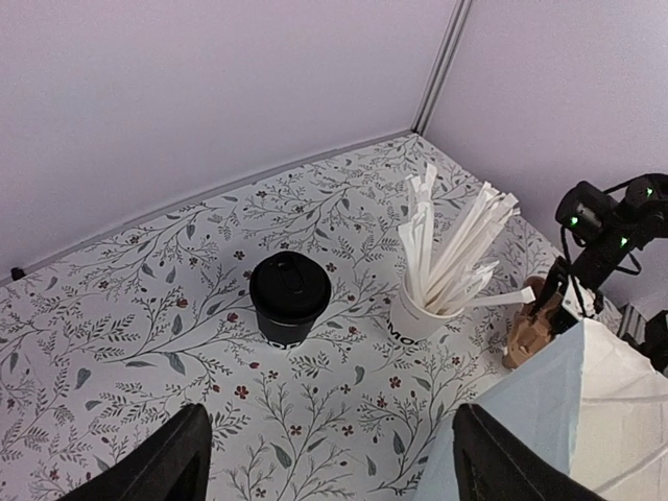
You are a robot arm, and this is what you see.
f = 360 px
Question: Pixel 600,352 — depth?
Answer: Approximately 20.7 centimeters

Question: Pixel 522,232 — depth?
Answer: Approximately 71.6 centimeters

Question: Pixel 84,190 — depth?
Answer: Approximately 44.3 centimeters

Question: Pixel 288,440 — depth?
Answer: Approximately 36.7 centimeters

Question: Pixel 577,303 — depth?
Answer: Approximately 39.6 centimeters

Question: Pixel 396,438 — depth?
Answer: Approximately 39.0 centimeters

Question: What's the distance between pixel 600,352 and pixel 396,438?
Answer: Approximately 27.1 centimeters

